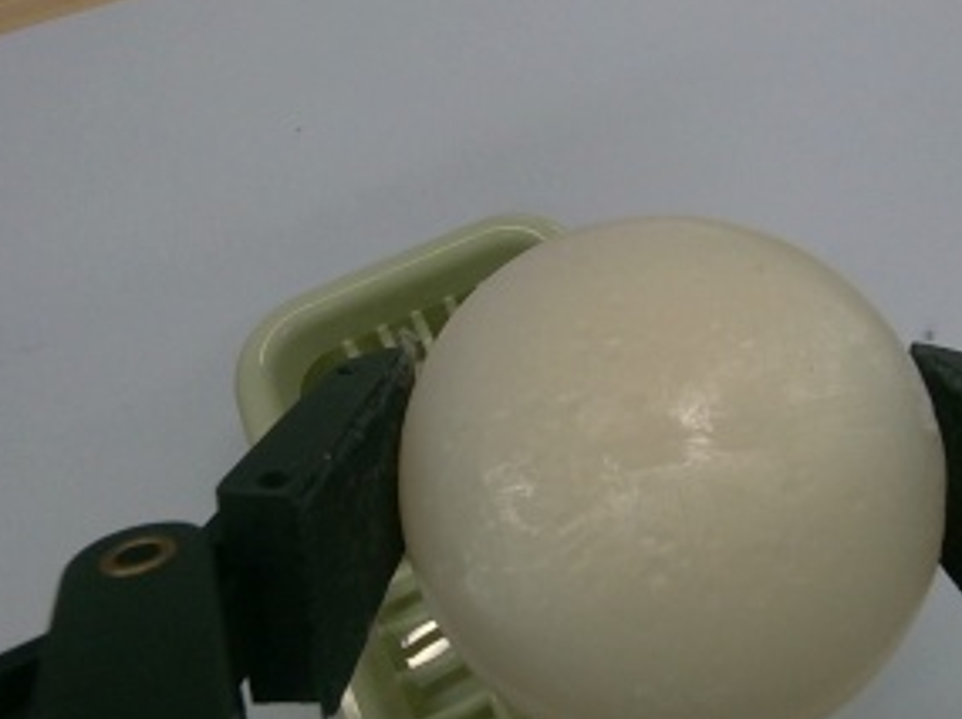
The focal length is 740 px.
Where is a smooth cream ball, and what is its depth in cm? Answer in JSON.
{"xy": [676, 474], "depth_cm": 7.2}
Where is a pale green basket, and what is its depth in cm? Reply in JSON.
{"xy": [416, 710], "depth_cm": 14.0}
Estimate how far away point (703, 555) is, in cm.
7.0
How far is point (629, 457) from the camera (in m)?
0.07
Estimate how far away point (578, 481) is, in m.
0.07
